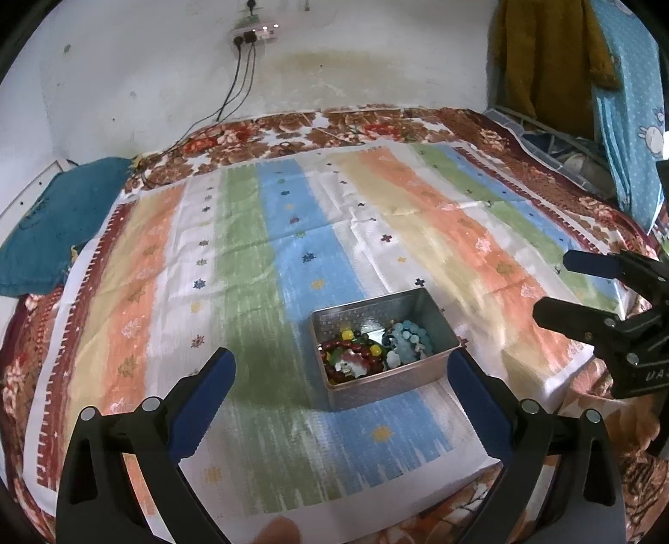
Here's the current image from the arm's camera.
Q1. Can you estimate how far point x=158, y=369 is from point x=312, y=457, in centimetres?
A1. about 22.9 centimetres

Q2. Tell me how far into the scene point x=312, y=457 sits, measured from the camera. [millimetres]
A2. about 211 millimetres

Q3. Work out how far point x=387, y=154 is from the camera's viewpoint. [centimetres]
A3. about 75.8 centimetres

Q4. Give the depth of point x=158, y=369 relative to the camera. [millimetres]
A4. about 275 millimetres

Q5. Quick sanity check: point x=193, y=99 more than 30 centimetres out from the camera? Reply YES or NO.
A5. YES

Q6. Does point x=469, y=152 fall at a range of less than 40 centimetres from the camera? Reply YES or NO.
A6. NO

